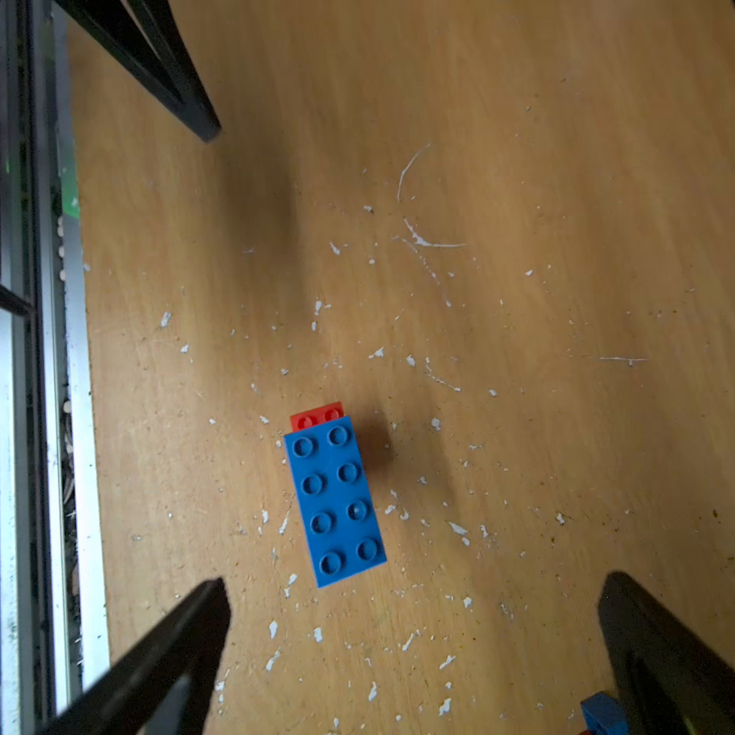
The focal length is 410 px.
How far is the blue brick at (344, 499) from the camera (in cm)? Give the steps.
True size ≈ 3.1 cm
Opposite edges: (300, 510), (369, 493)
Size in pixels = √((369 - 300)² + (510 - 493)²) = 71 px
Depth = focal length · true size / size in pixels = 410 · 3.1 / 71 = 17.9 cm
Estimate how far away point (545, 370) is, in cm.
34.0
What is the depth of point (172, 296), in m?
0.307
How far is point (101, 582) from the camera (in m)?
0.273
